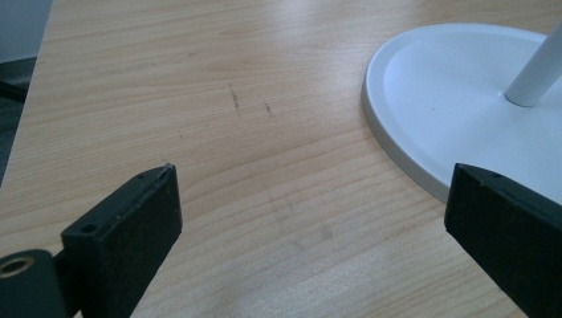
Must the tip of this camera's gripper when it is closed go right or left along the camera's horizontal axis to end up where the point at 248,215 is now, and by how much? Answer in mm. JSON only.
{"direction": "left", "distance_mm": 28}

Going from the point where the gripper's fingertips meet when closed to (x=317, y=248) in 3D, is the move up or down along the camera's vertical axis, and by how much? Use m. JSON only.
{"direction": "down", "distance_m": 0.038}

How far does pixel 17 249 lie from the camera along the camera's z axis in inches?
5.81

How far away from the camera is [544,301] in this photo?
0.205ft

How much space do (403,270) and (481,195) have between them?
0.075 m

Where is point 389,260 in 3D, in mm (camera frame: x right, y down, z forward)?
(54, 50, 142)

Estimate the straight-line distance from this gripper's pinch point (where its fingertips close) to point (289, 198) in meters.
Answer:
0.054

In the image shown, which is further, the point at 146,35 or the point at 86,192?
the point at 146,35

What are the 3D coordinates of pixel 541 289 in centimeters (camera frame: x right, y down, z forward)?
(5.7, 2.9, 6.3)

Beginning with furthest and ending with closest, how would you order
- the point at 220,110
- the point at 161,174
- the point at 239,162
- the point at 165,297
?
the point at 220,110 → the point at 239,162 → the point at 165,297 → the point at 161,174

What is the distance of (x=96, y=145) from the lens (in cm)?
19.1

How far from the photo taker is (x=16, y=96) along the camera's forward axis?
3.265ft

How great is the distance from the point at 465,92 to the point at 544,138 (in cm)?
5.4

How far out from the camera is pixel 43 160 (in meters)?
0.183

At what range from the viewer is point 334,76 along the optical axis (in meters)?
0.235

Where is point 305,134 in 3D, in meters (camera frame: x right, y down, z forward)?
(0.016, -0.017, 0.195)

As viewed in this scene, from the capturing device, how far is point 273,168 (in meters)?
0.178

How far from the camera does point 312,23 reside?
0.288 metres

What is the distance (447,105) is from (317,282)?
0.147 m

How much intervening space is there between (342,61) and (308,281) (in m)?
0.185

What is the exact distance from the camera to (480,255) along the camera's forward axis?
3.14 inches

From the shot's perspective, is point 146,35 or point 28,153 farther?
point 146,35

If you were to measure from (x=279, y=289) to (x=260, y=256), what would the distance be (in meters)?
0.018

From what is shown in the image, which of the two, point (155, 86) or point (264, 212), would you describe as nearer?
point (264, 212)

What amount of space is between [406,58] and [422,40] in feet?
0.110

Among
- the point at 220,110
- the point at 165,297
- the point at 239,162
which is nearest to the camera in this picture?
the point at 165,297

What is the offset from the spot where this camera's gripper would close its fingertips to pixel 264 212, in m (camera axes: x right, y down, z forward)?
(-0.019, 0.022, 0.046)
